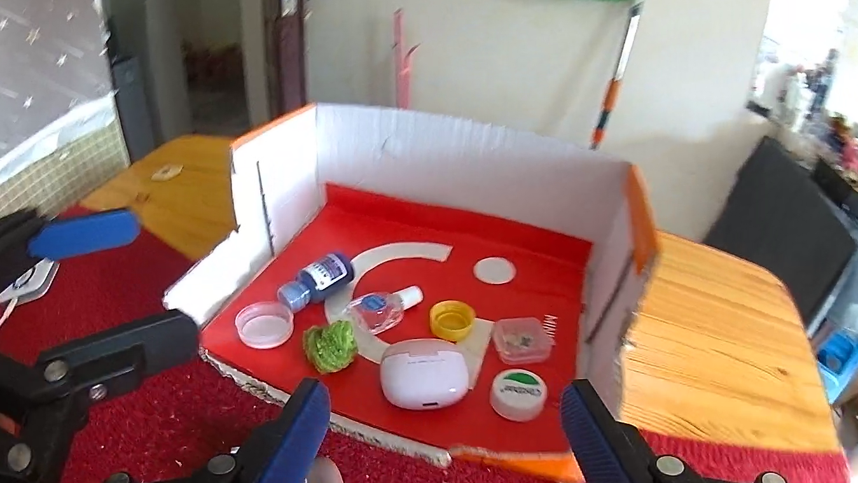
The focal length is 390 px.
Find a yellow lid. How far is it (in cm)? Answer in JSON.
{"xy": [451, 320], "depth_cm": 28.2}
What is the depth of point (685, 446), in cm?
21.3
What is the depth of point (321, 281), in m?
0.273
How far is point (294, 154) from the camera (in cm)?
31.7
